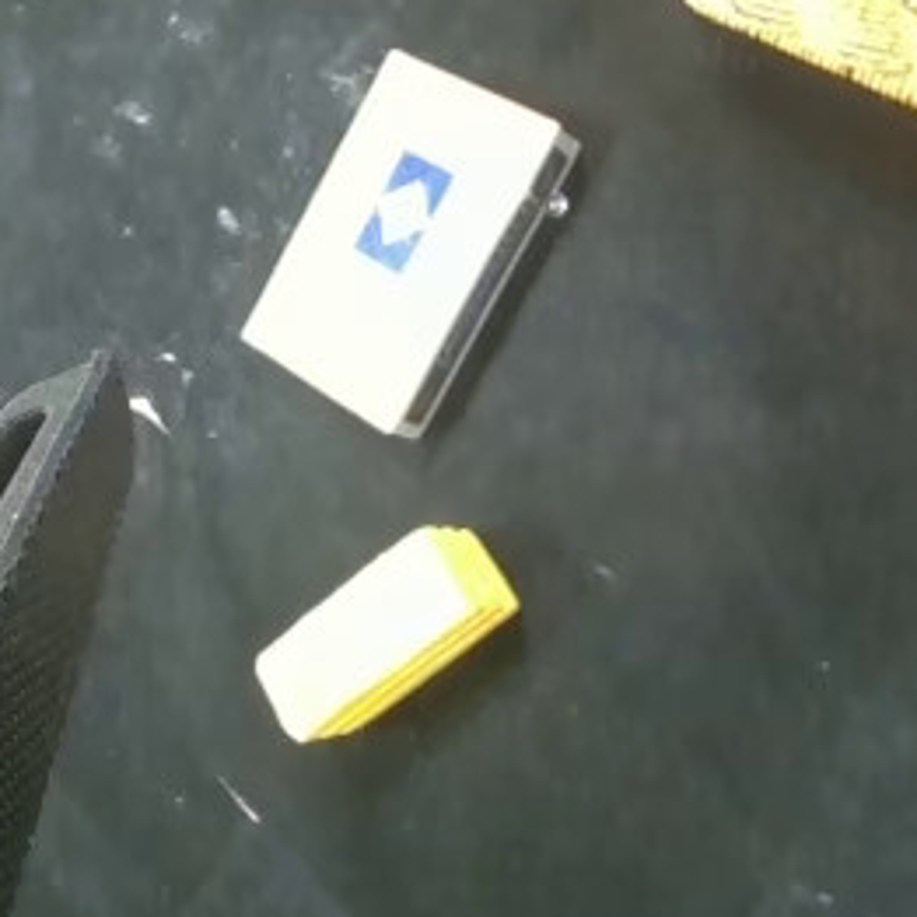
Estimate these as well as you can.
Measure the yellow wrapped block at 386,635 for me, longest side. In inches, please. 2.8
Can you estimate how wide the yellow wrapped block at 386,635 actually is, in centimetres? 3.5
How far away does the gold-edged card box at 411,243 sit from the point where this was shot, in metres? 0.328
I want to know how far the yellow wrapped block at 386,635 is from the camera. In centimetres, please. 30.0
